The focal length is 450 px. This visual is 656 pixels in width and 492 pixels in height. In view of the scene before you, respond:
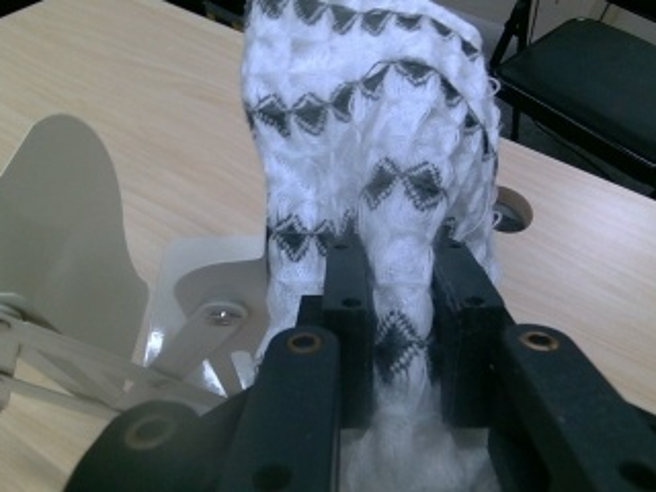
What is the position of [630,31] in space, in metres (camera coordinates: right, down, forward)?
(0.764, -0.542, 1.073)

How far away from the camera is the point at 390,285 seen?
0.08 metres

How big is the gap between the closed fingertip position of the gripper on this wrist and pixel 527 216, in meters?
0.28

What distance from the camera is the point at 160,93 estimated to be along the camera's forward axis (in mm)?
424

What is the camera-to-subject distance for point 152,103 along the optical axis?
41.5cm

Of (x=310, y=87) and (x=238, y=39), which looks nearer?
(x=310, y=87)

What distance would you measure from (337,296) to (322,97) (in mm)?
53

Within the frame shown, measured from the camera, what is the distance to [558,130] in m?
0.88

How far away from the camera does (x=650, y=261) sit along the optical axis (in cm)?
32.1

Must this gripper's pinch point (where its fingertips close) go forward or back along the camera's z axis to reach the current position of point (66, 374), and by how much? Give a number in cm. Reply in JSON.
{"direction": "forward", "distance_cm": 5.5}

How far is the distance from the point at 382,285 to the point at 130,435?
0.157ft

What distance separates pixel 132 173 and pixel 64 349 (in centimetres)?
25.2

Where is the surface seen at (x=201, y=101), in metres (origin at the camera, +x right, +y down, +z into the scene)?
(-0.116, -0.134, 0.419)

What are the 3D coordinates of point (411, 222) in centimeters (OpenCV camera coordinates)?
(1.7, -0.5, 8.8)

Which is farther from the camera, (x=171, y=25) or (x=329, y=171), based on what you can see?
(x=171, y=25)

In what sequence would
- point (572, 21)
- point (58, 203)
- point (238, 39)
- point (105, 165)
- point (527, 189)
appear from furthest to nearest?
1. point (572, 21)
2. point (238, 39)
3. point (527, 189)
4. point (105, 165)
5. point (58, 203)

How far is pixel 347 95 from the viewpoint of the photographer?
10.3 centimetres

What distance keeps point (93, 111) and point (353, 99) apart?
38.2 centimetres

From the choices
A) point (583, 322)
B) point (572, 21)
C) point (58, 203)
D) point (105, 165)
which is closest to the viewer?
point (58, 203)

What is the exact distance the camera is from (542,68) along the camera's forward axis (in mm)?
901

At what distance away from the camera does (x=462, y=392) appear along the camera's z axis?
0.250 ft

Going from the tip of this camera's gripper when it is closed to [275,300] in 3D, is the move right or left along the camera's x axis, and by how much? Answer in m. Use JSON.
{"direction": "left", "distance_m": 0.027}

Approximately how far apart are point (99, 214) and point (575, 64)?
102.0cm

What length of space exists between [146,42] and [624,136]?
807 mm

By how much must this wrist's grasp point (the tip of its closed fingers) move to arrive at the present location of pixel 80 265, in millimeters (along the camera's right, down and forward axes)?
(-116, 2, 75)

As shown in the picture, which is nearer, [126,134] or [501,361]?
[501,361]

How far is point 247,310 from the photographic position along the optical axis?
0.346ft
